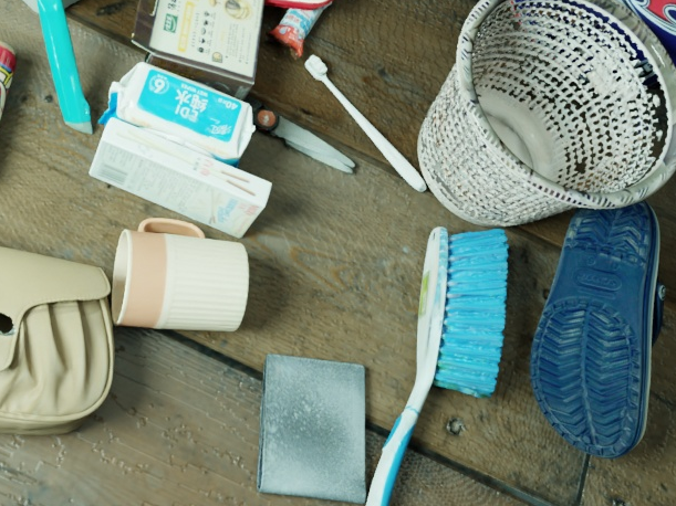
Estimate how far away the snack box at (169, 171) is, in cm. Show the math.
Edges: (97, 145), (260, 214)
Physical size across the view ≈ 16.1 cm
Apparent size = √((260 − 97)² + (214 − 145)²) = 177 px
Focal length ≈ 1020 px
Distance from the camera = focal length × physical size ÷ apparent size = 1020 × 16.1 ÷ 177 = 92.8 cm
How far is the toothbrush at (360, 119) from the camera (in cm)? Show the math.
Edges: (308, 57), (423, 191)
Physical size across the view ≈ 18.1 cm
Apparent size = √((423 − 308)² + (191 − 57)²) = 177 px
Distance from the camera = focal length × physical size ÷ apparent size = 1020 × 18.1 ÷ 177 = 104.3 cm
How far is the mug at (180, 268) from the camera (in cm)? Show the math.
Edges: (113, 274), (248, 274)
Physical size across the view ≈ 12.0 cm
Apparent size = 248 − 113 = 135 px
Distance from the camera = focal length × physical size ÷ apparent size = 1020 × 12.0 ÷ 135 = 90.7 cm
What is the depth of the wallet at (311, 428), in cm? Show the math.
Edges: (311, 358), (311, 497)
Physical size across the view ≈ 12.3 cm
Apparent size = 497 − 358 = 139 px
Distance from the camera = focal length × physical size ÷ apparent size = 1020 × 12.3 ÷ 139 = 90.3 cm
